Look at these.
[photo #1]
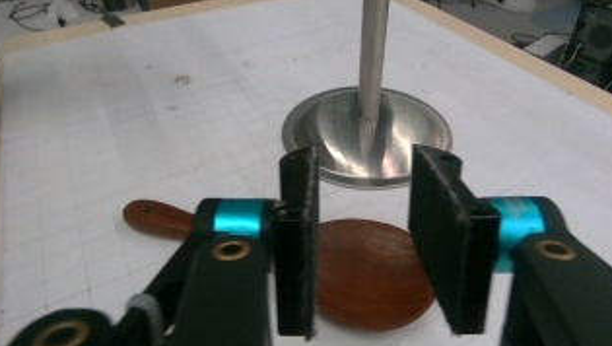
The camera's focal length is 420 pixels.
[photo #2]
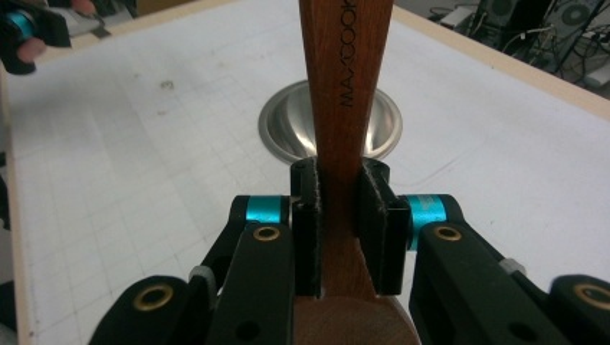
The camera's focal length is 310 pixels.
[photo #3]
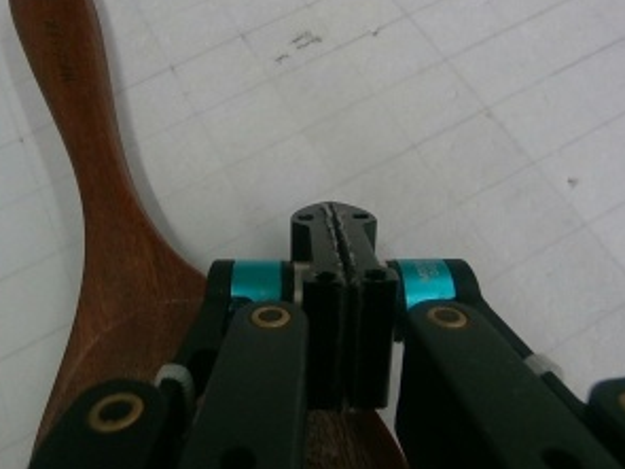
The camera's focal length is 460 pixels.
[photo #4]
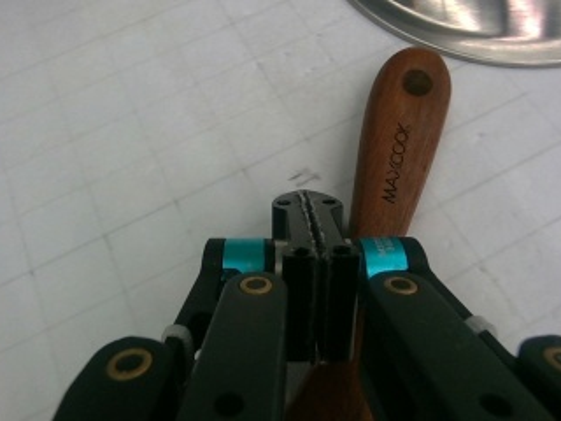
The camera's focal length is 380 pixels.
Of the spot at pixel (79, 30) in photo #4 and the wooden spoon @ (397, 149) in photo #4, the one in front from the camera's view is the wooden spoon @ (397, 149) in photo #4.
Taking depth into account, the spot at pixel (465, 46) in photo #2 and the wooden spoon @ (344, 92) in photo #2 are 42.1 cm apart.
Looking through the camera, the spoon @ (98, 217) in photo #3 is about 9.8 cm away.
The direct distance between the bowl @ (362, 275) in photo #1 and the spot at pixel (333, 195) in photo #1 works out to 8.6 cm.
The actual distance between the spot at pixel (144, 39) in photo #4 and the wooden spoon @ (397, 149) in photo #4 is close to 10.4 cm.
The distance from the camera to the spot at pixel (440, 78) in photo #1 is 44.2 cm.
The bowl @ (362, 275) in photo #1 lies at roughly 24.2 cm from the camera.
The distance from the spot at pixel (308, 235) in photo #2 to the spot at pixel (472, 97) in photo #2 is 34.0 cm.
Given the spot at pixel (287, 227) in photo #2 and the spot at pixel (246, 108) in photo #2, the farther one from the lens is the spot at pixel (246, 108) in photo #2.
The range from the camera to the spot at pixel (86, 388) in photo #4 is 4.7 cm.
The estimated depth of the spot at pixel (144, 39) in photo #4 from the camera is 14.4 cm.
